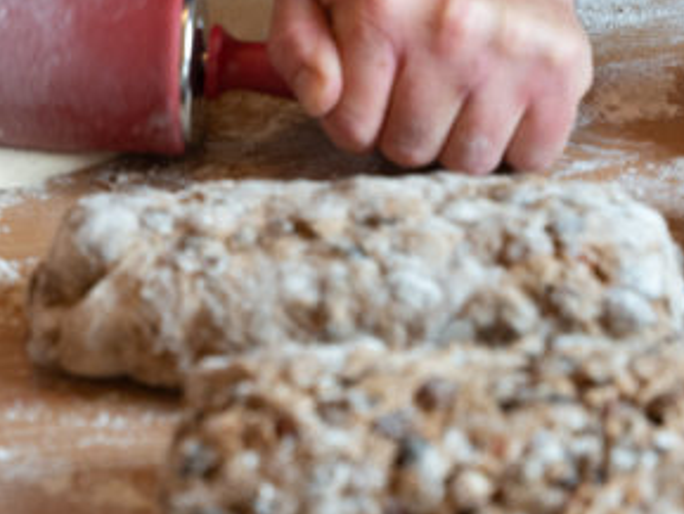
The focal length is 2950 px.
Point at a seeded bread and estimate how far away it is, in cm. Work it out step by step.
Position in the image: (346, 268)
Opposite edges: (29, 292), (678, 249)
Size in pixels = sqrt((678 - 29)^2 + (292 - 249)^2) = 650 px
Physical size ≈ 19.3 cm
Distance = focal length * physical size / size in pixels = 2950 * 19.3 / 650 = 87.6 cm
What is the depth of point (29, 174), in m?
1.01
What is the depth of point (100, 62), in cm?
99.0
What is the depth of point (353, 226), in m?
0.89
